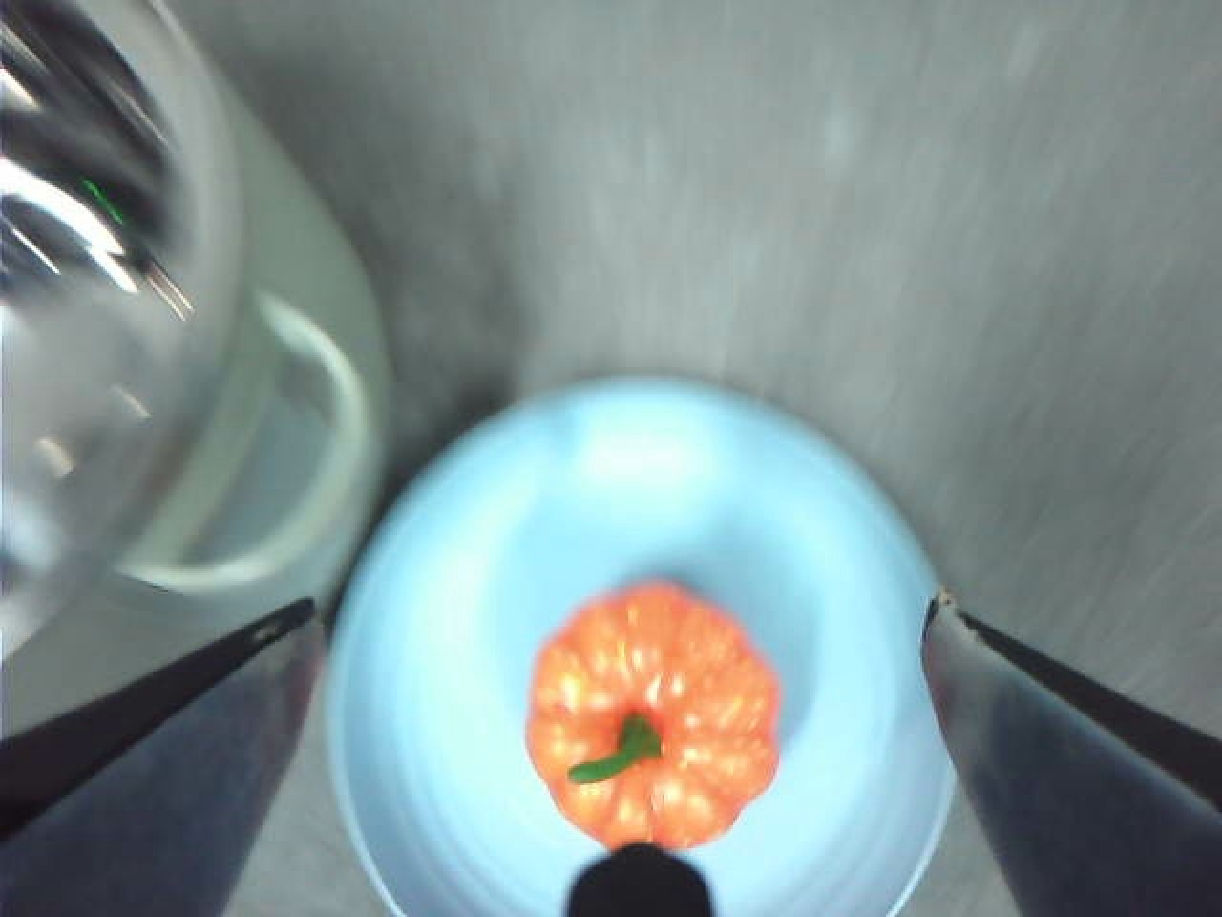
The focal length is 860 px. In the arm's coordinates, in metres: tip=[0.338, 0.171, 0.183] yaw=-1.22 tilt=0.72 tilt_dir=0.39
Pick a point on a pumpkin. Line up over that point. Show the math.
Pumpkin: at (653, 713)
Going straight down, the gripper lands at: (632, 687)
Gap right in the picture ≈ 0.006 m
Gap up in the picture ≈ -0.007 m
Picture right, in the arm's axes = (cos(yaw), sin(yaw)) = (cos(-1.22), sin(-1.22)) = (0.344, -0.939)
Picture up, in the arm's axes = (-sin(yaw), cos(yaw)) = (0.939, 0.344)
Move = gap right * picture right + gap up * picture up = 0.006 * (0.344, -0.939) + (-0.007) * (0.939, 0.344) = (-0.005, -0.008) m
New position = tip + move = (0.338, 0.171) + (-0.005, -0.008) = (0.333, 0.163) m
Length of the move = sqrt((-0.005)^2 + (-0.008)^2) = 0.009 m
Lined up already (within 0.02 m)? 0.009 < 0.02, so yes
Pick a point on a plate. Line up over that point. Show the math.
Plate: at (461, 575)
Going straight down, the gripper lands at: (632, 687)
Gap right in the picture ≈ -0.062 m
Gap up in the picture ≈ 0.042 m
Picture right, in the arm's axes = (cos(yaw), sin(yaw)) = (cos(-1.22), sin(-1.22)) = (0.344, -0.939)
Picture up, in the arm's axes = (-sin(yaw), cos(yaw)) = (0.939, 0.344)
Move = gap right * picture right + gap up * picture up = -0.062 * (0.344, -0.939) + 0.042 * (0.939, 0.344) = (0.018, 0.073) m
New position = tip + move = (0.338, 0.171) + (0.018, 0.073) = (0.356, 0.244) m
Length of the move = sqrt(0.018^2 + 0.073^2) = 0.075 m
Lined up already (within 0.02 m)? 0.075 >= 0.02, so no
